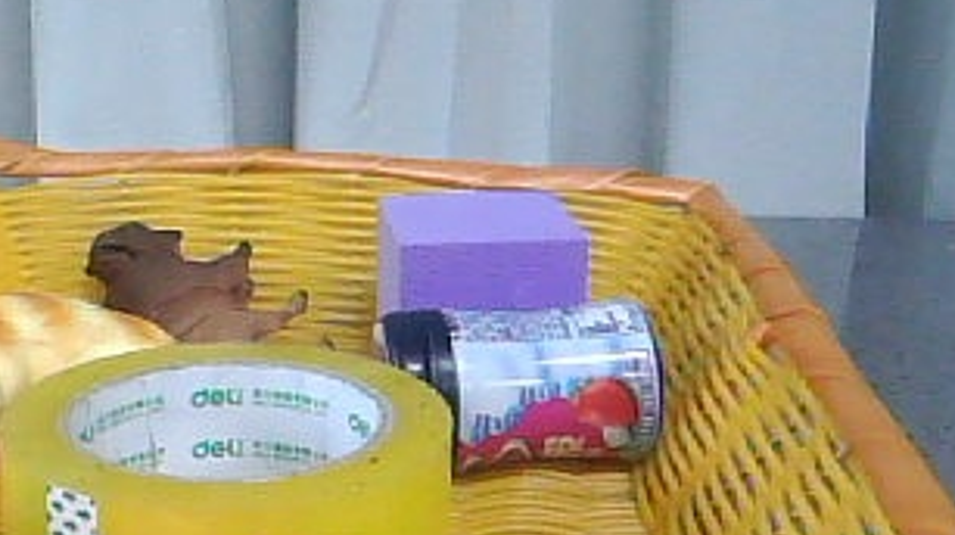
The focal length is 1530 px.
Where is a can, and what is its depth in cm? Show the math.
Pixel: (564, 381)
Edges: (518, 314), (526, 463)
Size in the image = √((526 − 518)² + (463 − 314)²) = 149 px
Real size ≈ 4.2 cm
Depth = focal length × real size / size in the image = 1530 × 4.2 / 149 = 43.1 cm
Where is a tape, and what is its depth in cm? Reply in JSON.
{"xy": [253, 433], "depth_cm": 40.6}
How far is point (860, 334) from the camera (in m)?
0.580
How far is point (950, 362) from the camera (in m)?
0.556
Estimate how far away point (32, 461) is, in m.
0.338
